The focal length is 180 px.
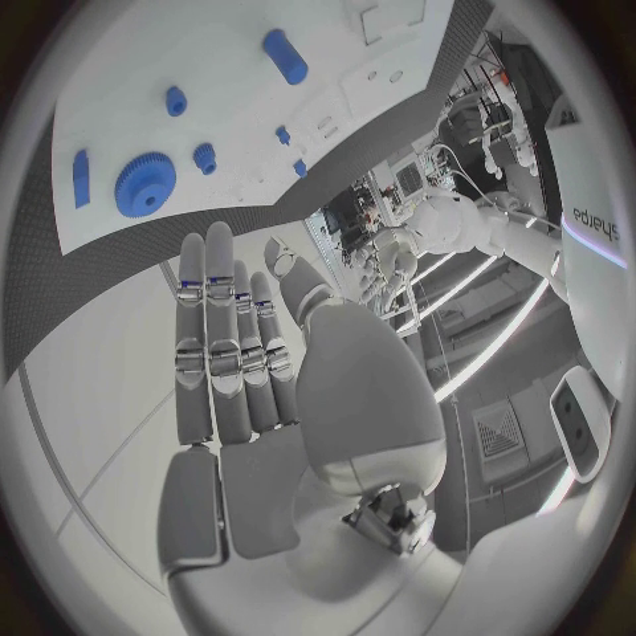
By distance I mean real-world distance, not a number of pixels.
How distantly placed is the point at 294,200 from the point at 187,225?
0.816 feet

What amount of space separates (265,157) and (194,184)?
7.9 centimetres

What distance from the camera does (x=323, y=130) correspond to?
167 millimetres

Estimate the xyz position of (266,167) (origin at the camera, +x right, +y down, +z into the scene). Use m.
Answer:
(-0.054, -0.141, 0.178)

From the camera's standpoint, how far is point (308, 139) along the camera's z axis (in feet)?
0.56

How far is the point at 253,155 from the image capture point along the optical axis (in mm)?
142

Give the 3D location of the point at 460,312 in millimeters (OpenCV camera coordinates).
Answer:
(3345, -116, 3281)

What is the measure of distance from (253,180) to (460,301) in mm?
4628

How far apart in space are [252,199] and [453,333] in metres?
4.54

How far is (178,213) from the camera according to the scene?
0.14 m

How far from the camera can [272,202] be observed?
0.29 metres

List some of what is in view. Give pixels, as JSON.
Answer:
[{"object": "gear", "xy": [142, 183]}]

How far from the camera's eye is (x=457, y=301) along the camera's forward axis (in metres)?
3.35

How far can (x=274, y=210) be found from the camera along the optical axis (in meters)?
0.34

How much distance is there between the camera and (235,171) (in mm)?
146
